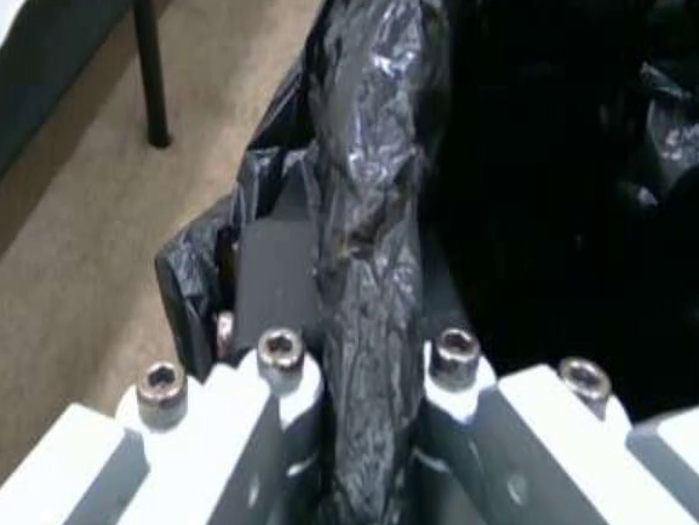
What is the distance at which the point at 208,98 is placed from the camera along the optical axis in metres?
0.770

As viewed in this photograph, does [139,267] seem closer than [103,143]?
Yes

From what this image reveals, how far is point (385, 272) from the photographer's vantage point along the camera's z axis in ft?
0.323

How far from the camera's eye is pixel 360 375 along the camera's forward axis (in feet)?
0.310

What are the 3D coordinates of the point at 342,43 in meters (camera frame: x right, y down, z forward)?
(-0.002, -0.033, 0.117)

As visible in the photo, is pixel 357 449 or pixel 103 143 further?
pixel 103 143

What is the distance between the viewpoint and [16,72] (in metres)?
0.383

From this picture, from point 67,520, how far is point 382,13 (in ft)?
0.273

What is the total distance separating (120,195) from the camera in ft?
2.172

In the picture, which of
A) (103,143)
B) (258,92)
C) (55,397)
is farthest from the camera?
(258,92)

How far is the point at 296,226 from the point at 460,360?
40 millimetres

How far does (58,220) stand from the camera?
63.2 cm

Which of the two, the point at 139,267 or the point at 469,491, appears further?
the point at 139,267

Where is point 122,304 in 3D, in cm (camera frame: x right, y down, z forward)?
(-23.2, 3.3, 58.6)

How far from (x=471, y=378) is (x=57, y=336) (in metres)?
0.555

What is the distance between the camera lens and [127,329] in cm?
57.3

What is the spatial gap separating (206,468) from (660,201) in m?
0.174

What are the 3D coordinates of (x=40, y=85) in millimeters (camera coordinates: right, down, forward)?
(-232, -99, 415)

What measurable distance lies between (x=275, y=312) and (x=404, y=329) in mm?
23

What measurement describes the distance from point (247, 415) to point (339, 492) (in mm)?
18

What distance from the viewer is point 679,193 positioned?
197 millimetres

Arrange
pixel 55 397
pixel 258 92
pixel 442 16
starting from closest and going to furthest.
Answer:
1. pixel 442 16
2. pixel 55 397
3. pixel 258 92

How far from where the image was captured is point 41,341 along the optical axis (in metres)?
0.554
